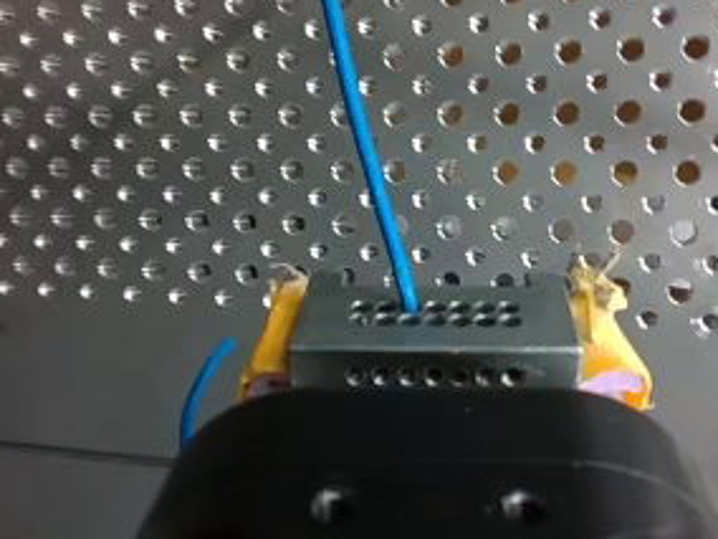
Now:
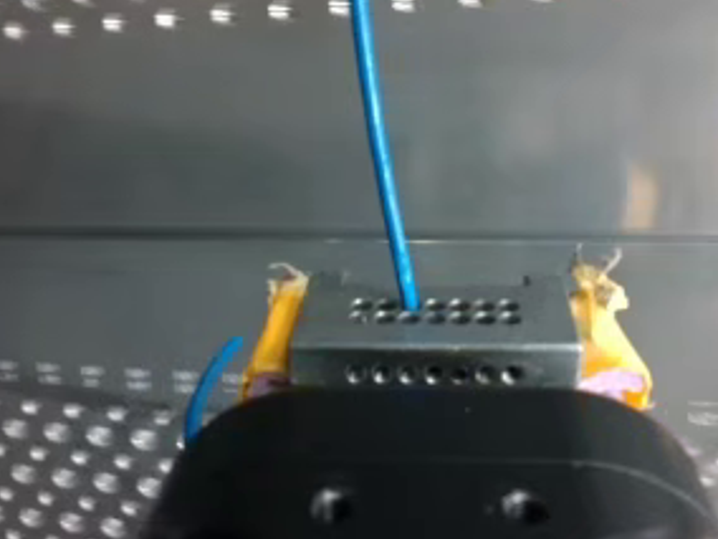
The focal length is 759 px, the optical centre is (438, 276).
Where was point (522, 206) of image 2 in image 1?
hidden
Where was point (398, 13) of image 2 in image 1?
hidden
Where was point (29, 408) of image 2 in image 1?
out of view
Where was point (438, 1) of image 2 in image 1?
hidden
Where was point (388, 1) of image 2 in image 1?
hidden
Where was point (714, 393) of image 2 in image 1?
out of view
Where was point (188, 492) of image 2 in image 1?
on the gripper
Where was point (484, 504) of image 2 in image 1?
on the gripper
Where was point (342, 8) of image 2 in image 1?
hidden
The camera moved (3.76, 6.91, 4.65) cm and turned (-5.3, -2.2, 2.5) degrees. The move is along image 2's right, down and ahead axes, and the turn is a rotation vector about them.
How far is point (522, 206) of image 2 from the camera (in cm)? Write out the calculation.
In image 1: hidden, so can't triangulate
Estimated depth ~ 25.2 cm
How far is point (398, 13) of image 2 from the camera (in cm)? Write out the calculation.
In image 1: hidden, so can't triangulate
Estimated depth ~ 24.7 cm
